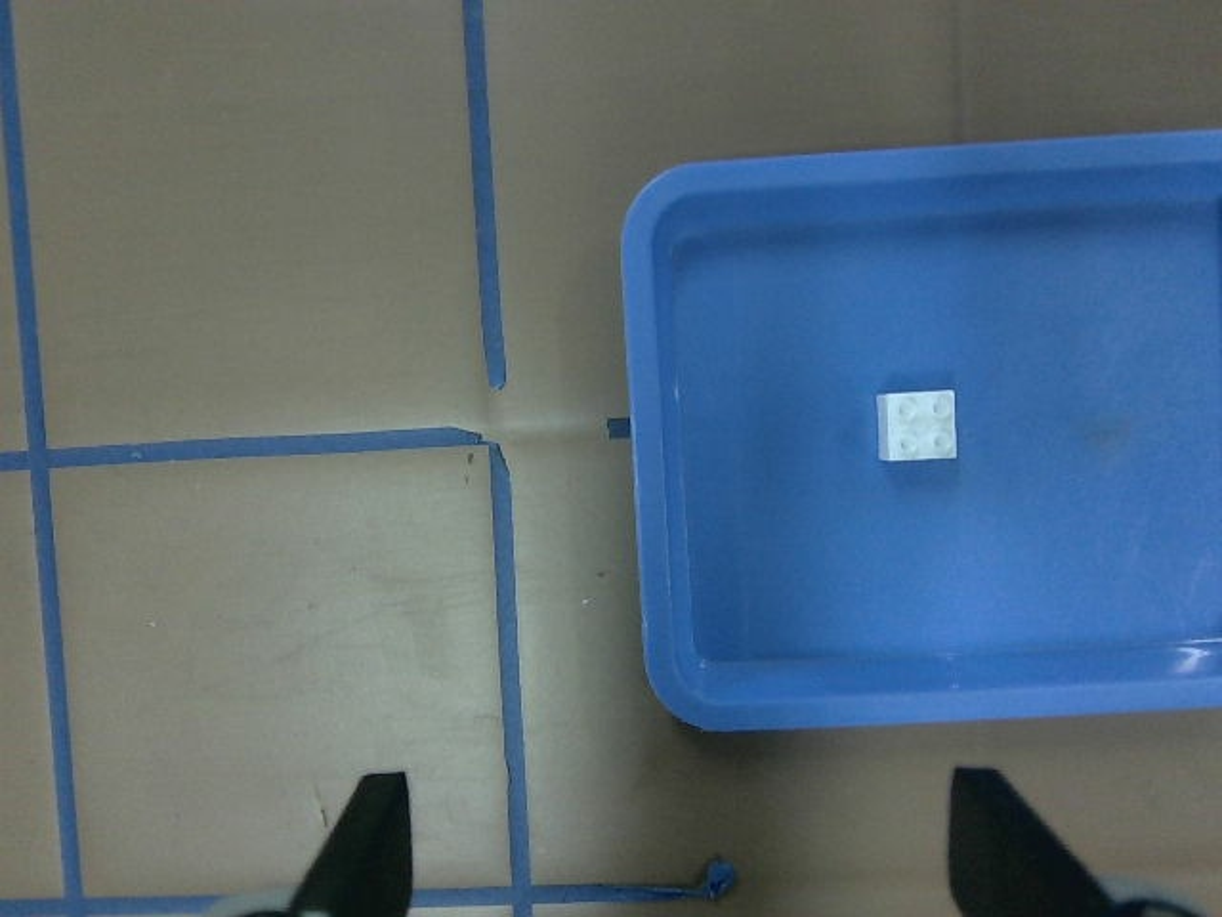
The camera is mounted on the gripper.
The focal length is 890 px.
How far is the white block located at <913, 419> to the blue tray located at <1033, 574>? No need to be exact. 10 cm
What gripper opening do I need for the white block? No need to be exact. 4 cm
